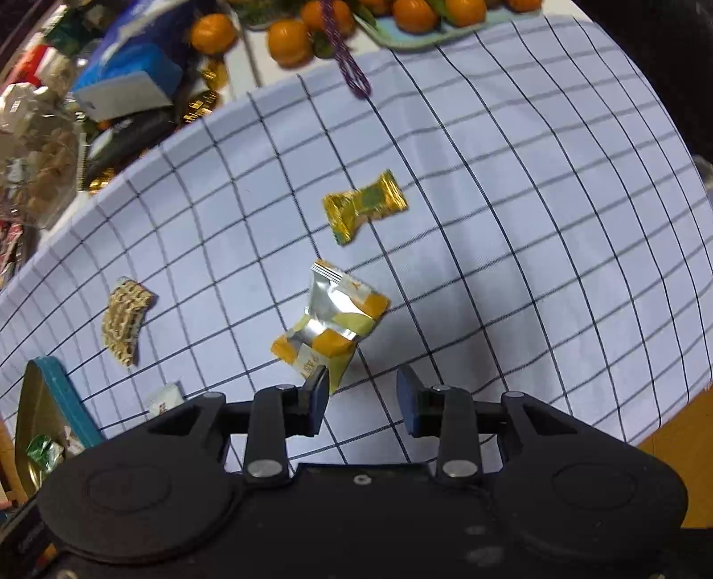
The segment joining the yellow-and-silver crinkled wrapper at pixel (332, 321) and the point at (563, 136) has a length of 22.6 cm.
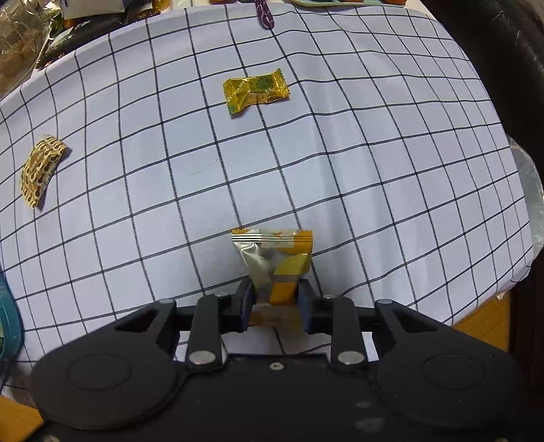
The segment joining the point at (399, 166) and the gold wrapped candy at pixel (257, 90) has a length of 13.7 cm.
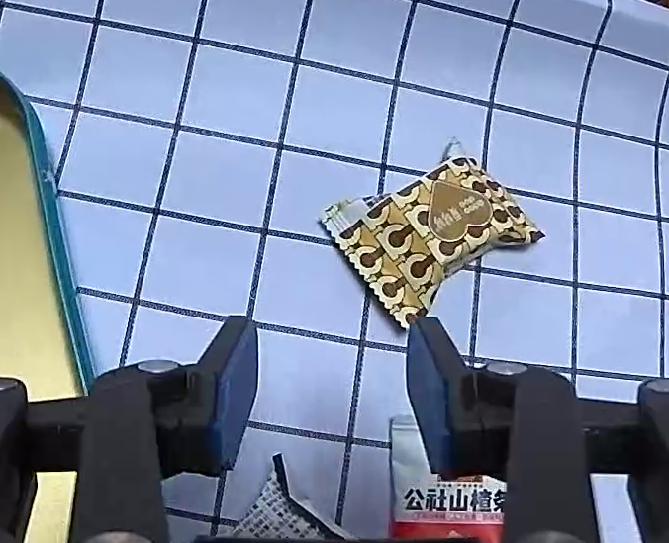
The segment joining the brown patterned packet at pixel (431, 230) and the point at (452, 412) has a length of 16.2 cm.
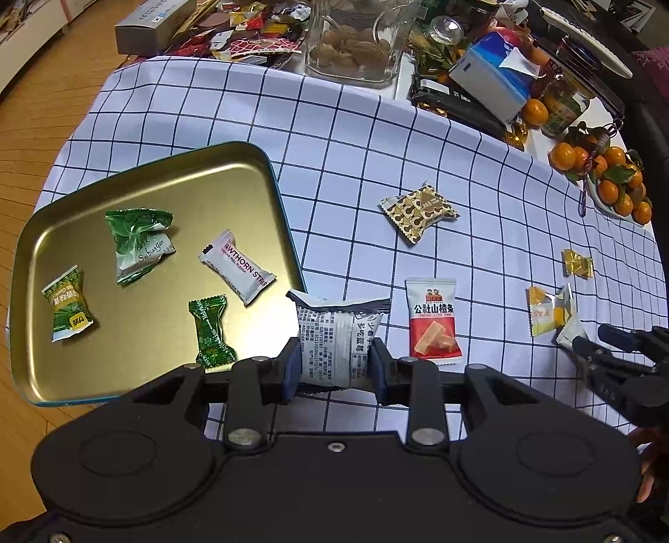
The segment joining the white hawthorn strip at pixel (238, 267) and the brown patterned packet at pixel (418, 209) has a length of 17.0 cm.
